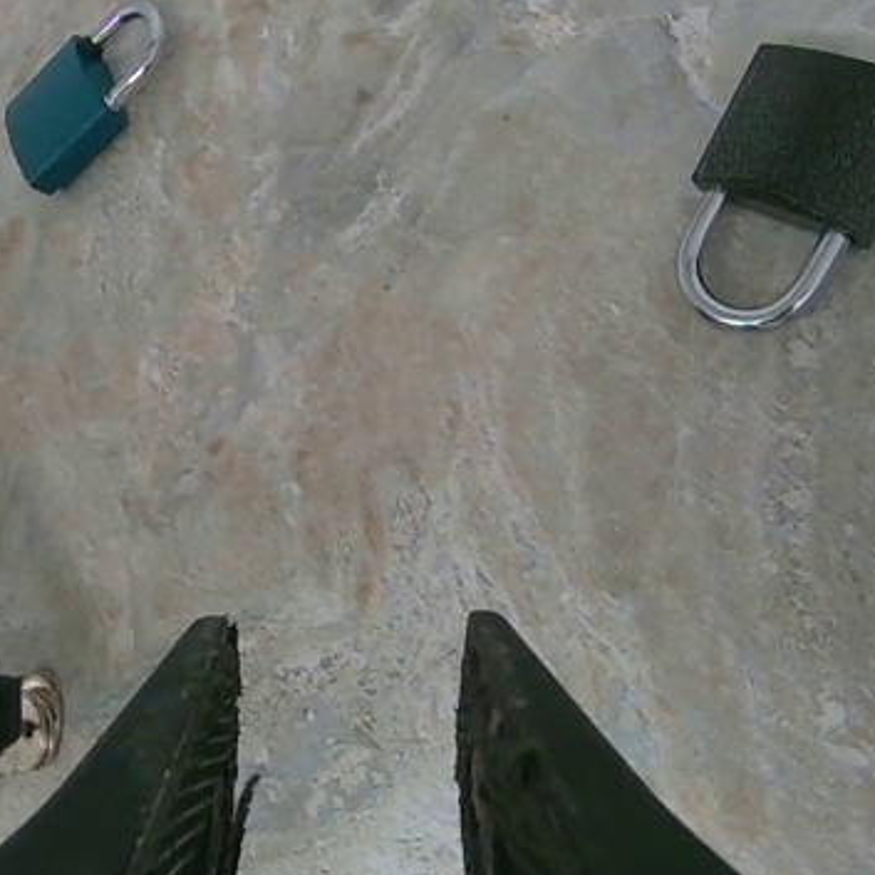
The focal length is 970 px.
In the photo, the teal padlock located at (65, 115) appears, relative to the small dark padlock located at (821, 132), more to the left.
toward the teal padlock located at (65, 115), the camera-relative depth direction for the small dark padlock located at (821, 132): farther
